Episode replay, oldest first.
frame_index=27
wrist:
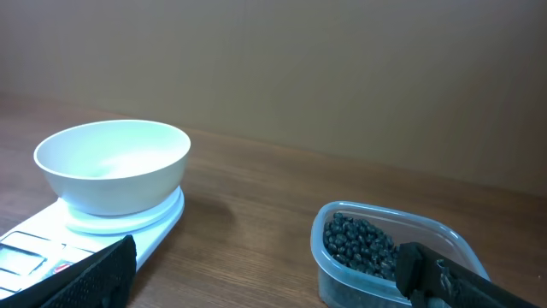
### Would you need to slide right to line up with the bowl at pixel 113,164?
no

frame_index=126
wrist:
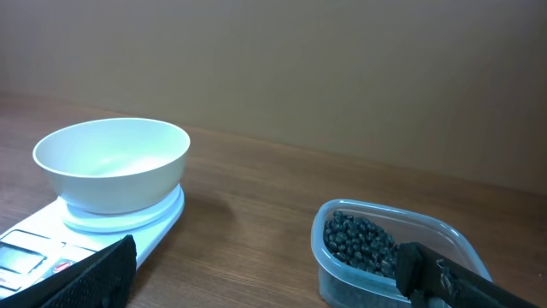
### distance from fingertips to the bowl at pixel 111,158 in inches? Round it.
15 inches

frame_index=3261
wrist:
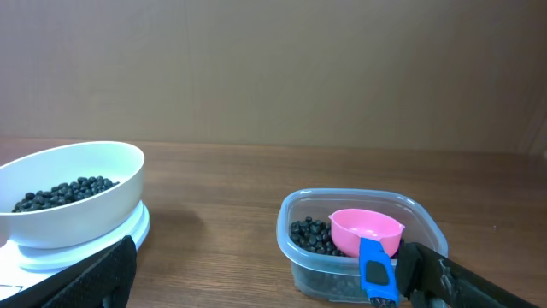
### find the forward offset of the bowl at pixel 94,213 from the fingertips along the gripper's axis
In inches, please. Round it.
6 inches

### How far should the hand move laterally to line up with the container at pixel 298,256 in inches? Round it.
1 inch to the right

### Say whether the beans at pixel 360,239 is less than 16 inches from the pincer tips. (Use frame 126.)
yes

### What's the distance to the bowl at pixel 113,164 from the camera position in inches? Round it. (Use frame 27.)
16 inches

